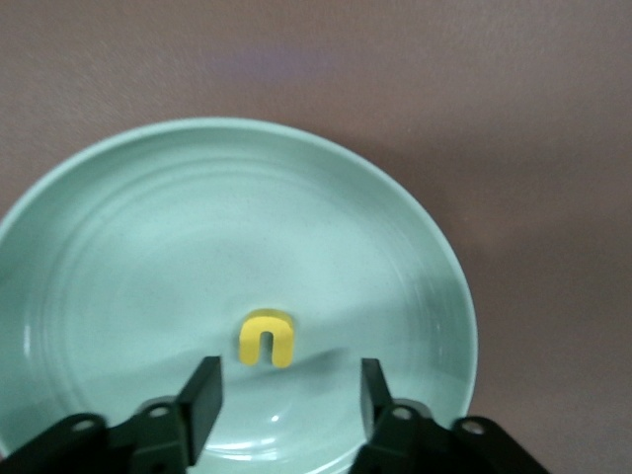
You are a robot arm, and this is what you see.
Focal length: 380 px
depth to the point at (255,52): 0.145 m.
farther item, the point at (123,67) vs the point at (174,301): The point at (174,301).
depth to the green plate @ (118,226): 0.155 m.
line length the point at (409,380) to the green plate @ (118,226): 0.143 m.
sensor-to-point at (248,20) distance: 0.142 m.
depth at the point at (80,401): 0.172 m.
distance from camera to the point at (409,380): 0.175 m.
